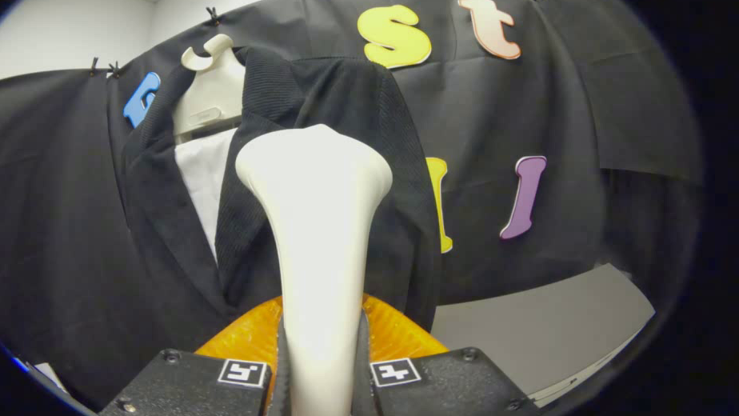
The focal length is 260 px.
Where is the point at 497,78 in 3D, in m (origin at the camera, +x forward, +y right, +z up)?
(0.605, 0.410, 0.426)

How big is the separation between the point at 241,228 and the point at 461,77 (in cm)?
72.0

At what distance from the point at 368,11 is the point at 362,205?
82.1cm

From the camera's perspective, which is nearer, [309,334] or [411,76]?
[309,334]

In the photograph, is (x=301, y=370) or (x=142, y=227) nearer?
(x=301, y=370)

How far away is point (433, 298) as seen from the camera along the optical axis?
28.0cm

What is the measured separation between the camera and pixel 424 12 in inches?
22.20

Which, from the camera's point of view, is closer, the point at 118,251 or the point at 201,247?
the point at 201,247

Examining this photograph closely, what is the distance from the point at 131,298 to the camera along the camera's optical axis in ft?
1.822

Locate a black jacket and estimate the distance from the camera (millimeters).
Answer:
(377,104), 241 millimeters

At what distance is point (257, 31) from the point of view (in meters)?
0.589

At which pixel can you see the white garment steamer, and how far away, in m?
(317, 235), 0.115 m

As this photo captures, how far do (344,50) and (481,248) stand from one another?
80.4 cm

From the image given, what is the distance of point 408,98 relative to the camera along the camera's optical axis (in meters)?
0.644

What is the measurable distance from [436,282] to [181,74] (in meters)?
0.435

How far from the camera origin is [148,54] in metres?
0.554

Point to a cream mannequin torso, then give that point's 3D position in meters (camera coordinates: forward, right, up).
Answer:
[210, 99], at (0.241, -0.187, 0.150)

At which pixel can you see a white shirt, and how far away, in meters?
(205, 174), 0.240 meters

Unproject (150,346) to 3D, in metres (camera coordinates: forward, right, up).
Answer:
(0.561, -0.794, -0.662)

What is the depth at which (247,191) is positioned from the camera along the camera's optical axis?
0.224 metres

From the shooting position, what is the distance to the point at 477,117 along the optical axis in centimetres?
64.6
